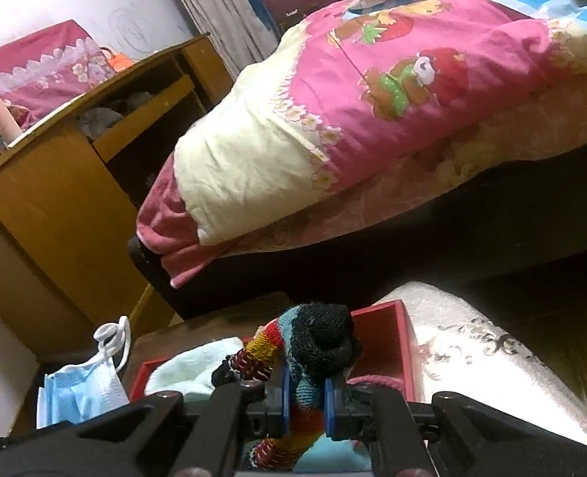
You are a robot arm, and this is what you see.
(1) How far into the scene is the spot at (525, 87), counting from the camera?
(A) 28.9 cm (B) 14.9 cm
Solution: A
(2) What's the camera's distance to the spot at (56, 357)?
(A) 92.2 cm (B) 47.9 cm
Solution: A
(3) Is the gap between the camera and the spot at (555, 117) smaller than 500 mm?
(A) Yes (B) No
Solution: A
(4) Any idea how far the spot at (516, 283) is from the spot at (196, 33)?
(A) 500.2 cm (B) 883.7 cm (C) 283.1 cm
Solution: C
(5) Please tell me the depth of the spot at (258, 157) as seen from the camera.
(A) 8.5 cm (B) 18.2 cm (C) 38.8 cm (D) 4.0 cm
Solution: C
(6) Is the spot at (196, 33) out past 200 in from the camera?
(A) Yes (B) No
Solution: B
